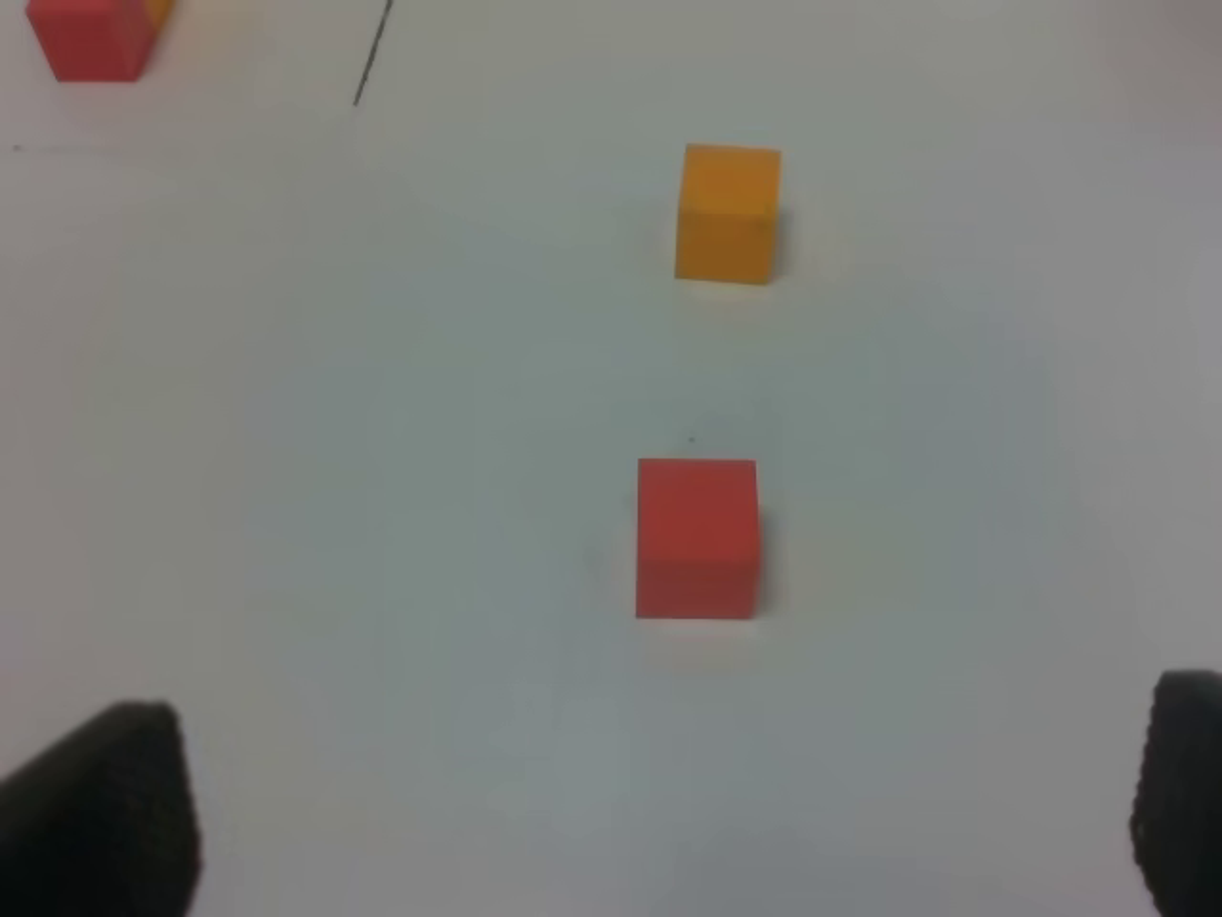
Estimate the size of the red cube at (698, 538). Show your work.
True size ≈ 5.4 cm
Edge pixels: (698, 459), (698, 618)
Size in the image = 618 - 459 = 159 px
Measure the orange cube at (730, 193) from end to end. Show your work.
True size ≈ 5.6 cm
Edge pixels: (723, 280), (734, 145)
Size in the image = √((734 - 723)² + (280 - 145)²) = 135 px
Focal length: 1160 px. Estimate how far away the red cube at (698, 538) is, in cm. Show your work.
Distance = focal length × true size / size in the image = 1160 × 5.4 / 159 = 39.4 cm
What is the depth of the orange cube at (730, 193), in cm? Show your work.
Distance = focal length × true size / size in the image = 1160 × 5.6 / 135 = 48.1 cm
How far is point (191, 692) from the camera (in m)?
0.38
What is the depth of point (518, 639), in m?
0.39
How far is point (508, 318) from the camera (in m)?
0.49
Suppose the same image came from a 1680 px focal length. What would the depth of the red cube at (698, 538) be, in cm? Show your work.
Distance = focal length × true size / size in the image = 1680 × 5.4 / 159 = 57.1 cm
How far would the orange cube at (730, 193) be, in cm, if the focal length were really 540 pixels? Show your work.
Distance = focal length × true size / size in the image = 540 × 5.6 / 135 = 22.4 cm
